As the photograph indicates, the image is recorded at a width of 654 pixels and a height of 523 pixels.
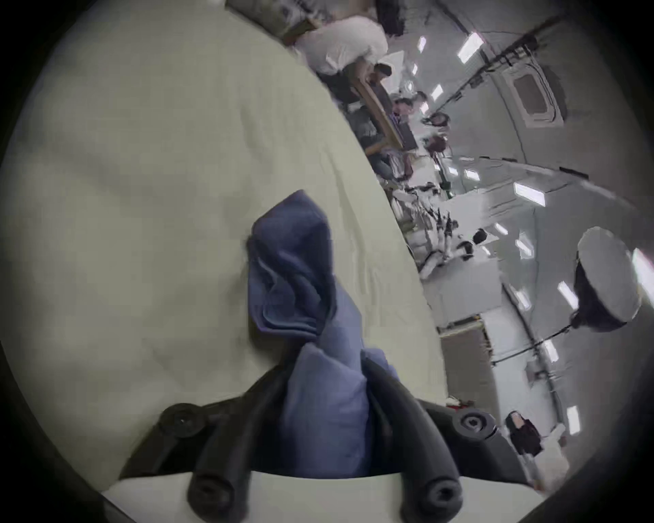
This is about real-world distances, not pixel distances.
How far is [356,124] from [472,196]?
4837 mm

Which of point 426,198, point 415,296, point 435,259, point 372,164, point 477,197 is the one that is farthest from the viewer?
point 477,197

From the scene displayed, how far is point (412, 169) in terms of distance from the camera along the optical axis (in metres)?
1.977

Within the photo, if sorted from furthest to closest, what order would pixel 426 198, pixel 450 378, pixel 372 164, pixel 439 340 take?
pixel 426 198, pixel 372 164, pixel 439 340, pixel 450 378

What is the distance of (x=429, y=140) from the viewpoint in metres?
1.722

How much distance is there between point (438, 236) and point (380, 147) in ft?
5.831

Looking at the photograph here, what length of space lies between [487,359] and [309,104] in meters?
1.617

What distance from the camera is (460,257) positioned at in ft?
7.596

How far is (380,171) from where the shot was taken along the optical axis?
6.229 feet

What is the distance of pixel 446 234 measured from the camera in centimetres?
217.8

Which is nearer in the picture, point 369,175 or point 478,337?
point 369,175

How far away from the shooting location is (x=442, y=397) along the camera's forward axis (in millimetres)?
767

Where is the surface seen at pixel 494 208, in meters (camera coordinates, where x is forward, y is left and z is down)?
(4.304, -5.074, -1.627)

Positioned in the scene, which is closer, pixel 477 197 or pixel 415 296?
pixel 415 296

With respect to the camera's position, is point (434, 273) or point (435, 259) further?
point (434, 273)

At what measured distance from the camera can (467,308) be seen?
289.5 centimetres

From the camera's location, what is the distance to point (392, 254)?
0.563 meters

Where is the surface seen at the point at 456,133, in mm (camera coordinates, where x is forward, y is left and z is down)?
(5395, -5083, -5056)

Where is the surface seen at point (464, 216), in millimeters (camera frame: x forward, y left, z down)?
(4815, -4113, -1379)

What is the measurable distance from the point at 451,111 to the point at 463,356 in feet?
28.246

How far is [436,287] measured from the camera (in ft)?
9.960

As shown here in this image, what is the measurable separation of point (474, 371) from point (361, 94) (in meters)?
2.273

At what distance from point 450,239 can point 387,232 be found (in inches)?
82.30
